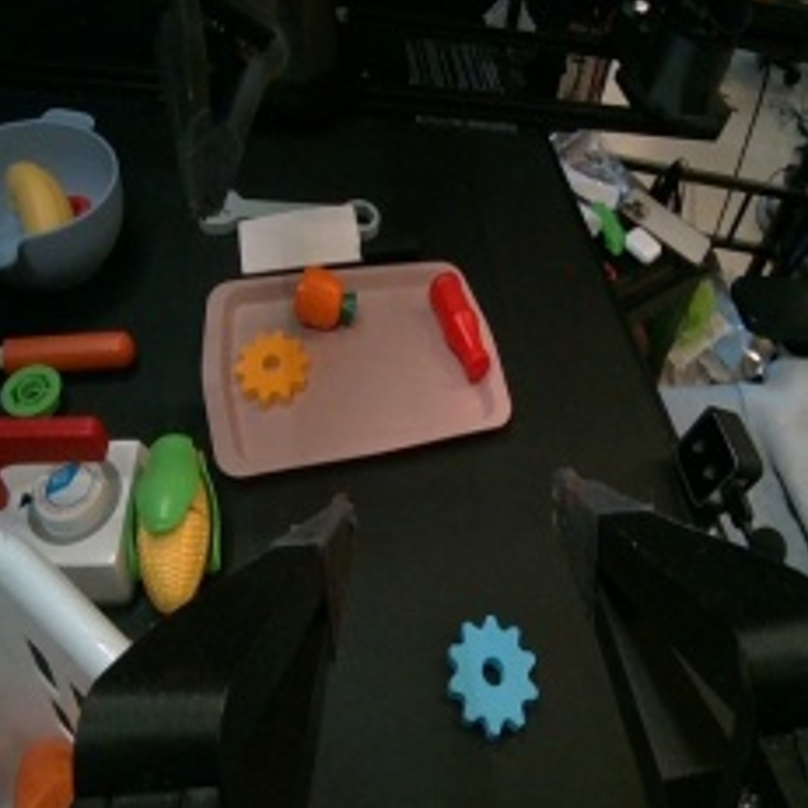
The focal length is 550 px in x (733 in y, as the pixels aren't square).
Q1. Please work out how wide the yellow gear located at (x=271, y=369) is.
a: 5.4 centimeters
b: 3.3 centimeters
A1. a

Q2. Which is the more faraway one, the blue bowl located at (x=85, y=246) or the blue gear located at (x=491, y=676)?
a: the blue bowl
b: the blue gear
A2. a

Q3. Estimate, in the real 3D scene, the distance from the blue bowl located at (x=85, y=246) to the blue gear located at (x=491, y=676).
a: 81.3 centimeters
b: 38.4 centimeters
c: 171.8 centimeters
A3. b

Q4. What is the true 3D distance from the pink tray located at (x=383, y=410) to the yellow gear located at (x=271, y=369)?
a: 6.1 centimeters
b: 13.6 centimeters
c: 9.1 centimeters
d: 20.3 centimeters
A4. c

